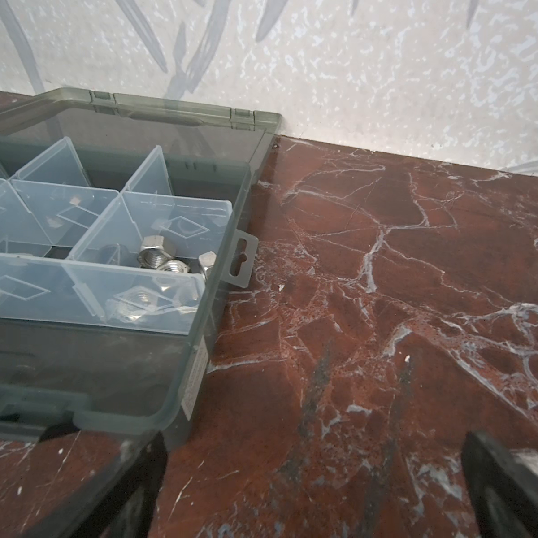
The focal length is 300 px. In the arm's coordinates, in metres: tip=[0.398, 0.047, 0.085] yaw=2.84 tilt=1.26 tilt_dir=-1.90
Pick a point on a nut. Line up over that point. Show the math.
Nut: at (158, 251)
Spot straight below the gripper: (294, 500)
Error right in the image ≈ -0.102 m
Error up in the image ≈ 0.133 m
Image right, in the arm's axes = (cos(yaw), sin(yaw)) = (cos(2.84), sin(2.84)) = (-0.955, 0.297)
Image up, in the arm's axes = (-sin(yaw), cos(yaw)) = (-0.297, -0.955)
Move = error right * image right + error up * image up = -0.102 * (-0.955, 0.297) + 0.133 * (-0.297, -0.955) = (0.058, -0.157) m
New position = tip + move = (0.398, 0.047) + (0.058, -0.157) = (0.456, -0.110) m
Distance to move = sqrt(0.058^2 + (-0.157)^2) = 0.167 m
Lined up before moving (within 0.02 m)? 0.167 >= 0.02, so no
